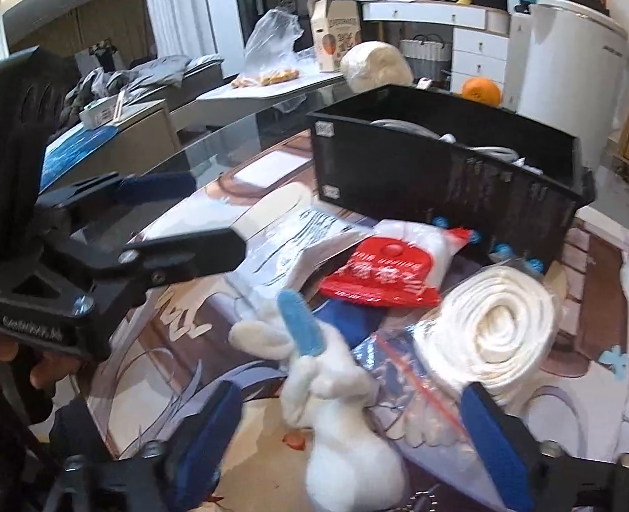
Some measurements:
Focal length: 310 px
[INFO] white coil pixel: <504, 328>
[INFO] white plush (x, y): <352, 440>
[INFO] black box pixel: <443, 176>
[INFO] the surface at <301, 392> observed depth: 11.4 cm.
